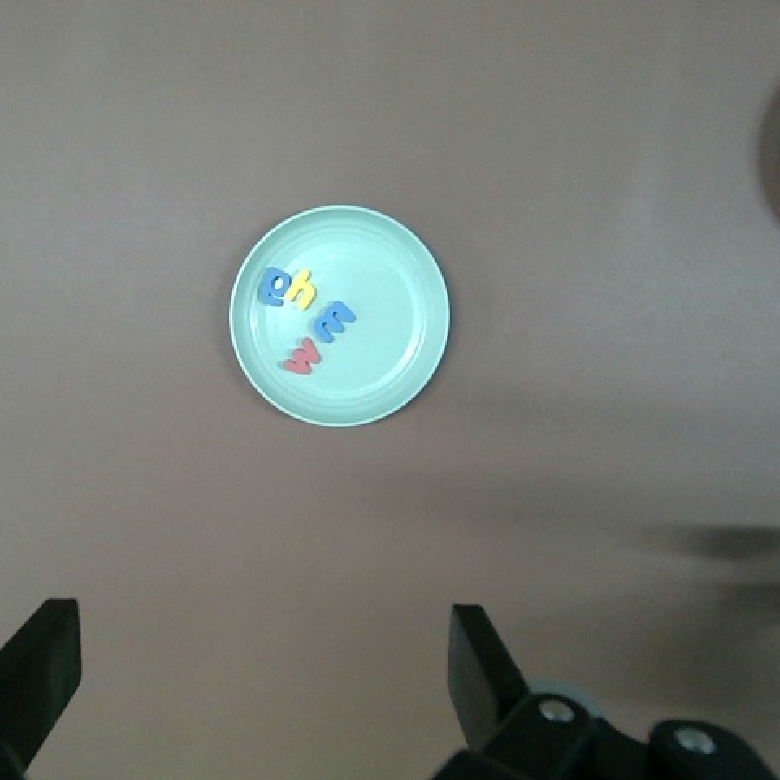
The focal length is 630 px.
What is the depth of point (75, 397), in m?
0.618
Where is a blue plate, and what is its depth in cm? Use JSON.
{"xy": [338, 309], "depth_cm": 58.9}
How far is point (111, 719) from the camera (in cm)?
66.2
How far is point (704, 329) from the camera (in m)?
0.585
